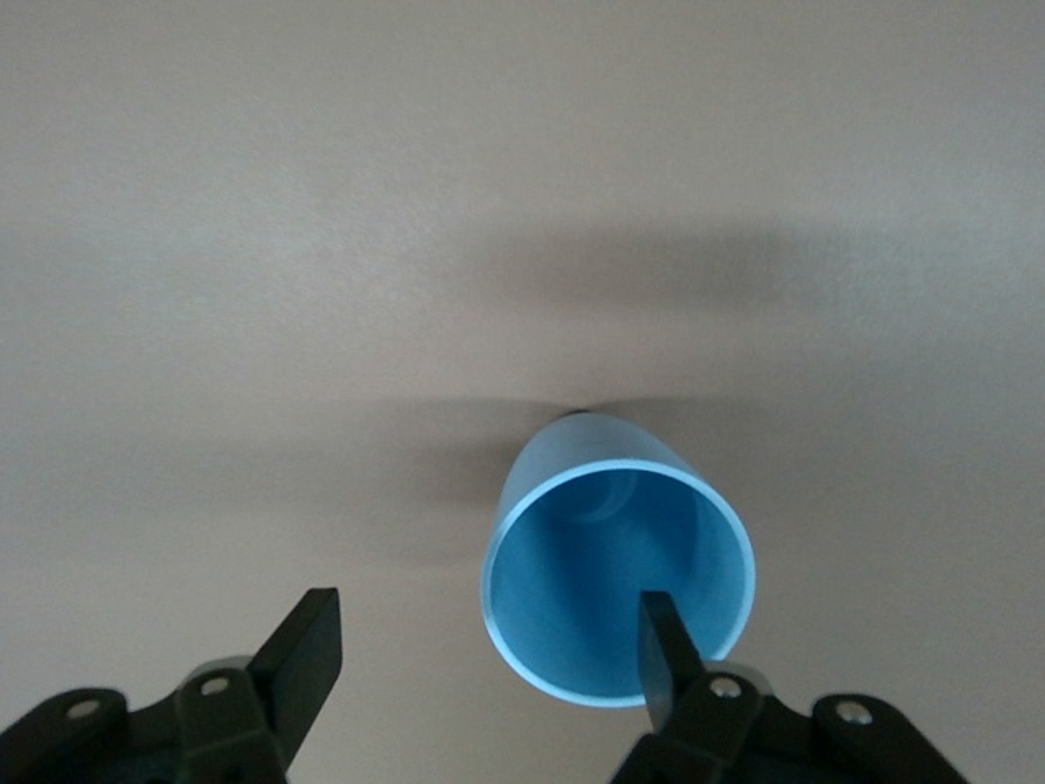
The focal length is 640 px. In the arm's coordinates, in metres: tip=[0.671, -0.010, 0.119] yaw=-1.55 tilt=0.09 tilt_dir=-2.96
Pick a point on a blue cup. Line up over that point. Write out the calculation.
Blue cup: pixel (608, 518)
Where the gripper would land: (489, 615)
Gap right in the image: about 0.047 m
Gap up in the image: about -0.011 m (measured parallel to the ground, though from here the point appears above the landing spot)
Image right, in the arm's axes = (cos(yaw), sin(yaw)) = (cos(-1.55), sin(-1.55)) = (0.021, -1.000)
Image up, in the arm's axes = (-sin(yaw), cos(yaw)) = (1.000, 0.021)
Move = gap right * image right + gap up * image up = 0.047 * (0.021, -1.000) + (-0.011) * (1.000, 0.021) = (-0.010, -0.047) m
Goal = tip + move = (0.671, -0.010) + (-0.010, -0.047) = (0.661, -0.057) m
Distance to move = sqrt((-0.010)^2 + (-0.047)^2) = 0.048 m
Lined up before the move (within 0.02 m)? 0.048 >= 0.02, so no
